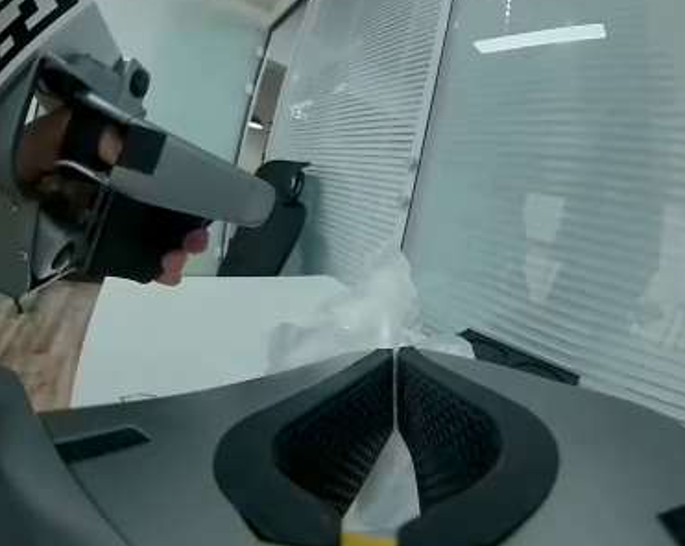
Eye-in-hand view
Input: Work out how far the spot at (436, 120) is from the camera's viewpoint.
Output: 56.8 centimetres
Input: I need to know which of the spot at (471, 340) and the spot at (276, 130) is farther from the camera.
Output: The spot at (276, 130)
Input: At what distance from the camera does the spot at (445, 152) appear?
Output: 55.6 centimetres
Input: Depth estimate for the spot at (536, 155), please.
Output: 38.8 centimetres
